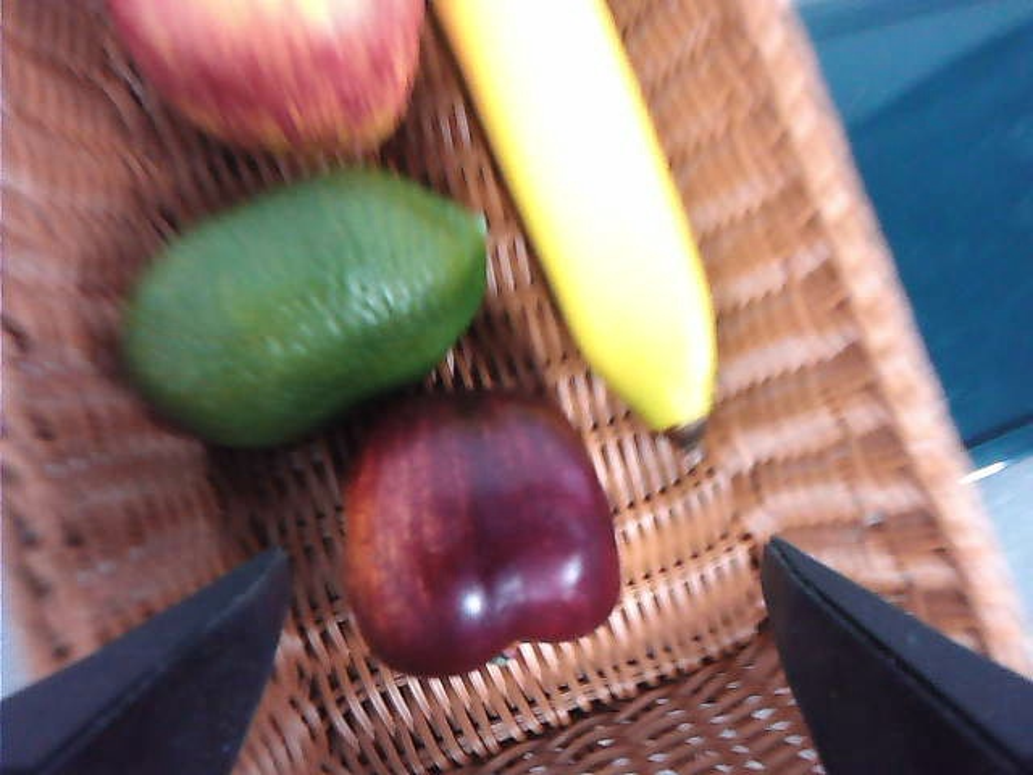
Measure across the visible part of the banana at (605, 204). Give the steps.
Physical size ≈ 3.7 cm
Edges: (530, 236), (671, 178)
Apparent size = √((671 - 530)² + (236 - 178)²) = 152 px
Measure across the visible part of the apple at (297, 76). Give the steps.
Physical size ≈ 5.8 cm
Edges: (146, 76), (414, 76)
Apparent size = 414 - 146 = 268 px
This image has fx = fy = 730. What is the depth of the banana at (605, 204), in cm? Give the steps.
Depth = focal length × physical size / apparent size = 730 × 3.7 / 152 = 17.8 cm
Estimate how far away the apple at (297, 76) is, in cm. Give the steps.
Depth = focal length × physical size / apparent size = 730 × 5.8 / 268 = 15.8 cm
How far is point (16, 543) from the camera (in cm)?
14.0
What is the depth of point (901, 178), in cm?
23.6
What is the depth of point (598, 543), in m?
0.153
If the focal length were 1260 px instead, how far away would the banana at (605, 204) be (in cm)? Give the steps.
Depth = focal length × physical size / apparent size = 1260 × 3.7 / 152 = 30.7 cm
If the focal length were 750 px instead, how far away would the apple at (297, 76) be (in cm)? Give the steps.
Depth = focal length × physical size / apparent size = 750 × 5.8 / 268 = 16.2 cm
